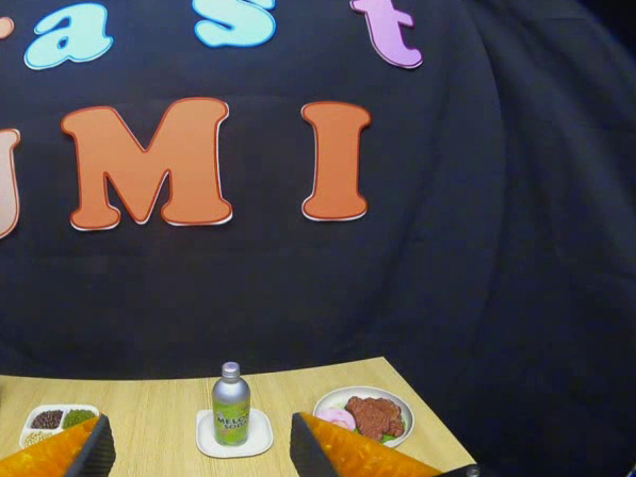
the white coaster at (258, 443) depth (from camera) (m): 0.496
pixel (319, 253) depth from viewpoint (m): 0.781
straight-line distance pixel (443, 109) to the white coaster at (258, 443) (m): 0.917
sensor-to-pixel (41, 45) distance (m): 0.484
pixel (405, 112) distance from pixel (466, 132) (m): 0.183
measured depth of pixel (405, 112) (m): 0.757
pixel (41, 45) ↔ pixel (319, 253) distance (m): 0.855
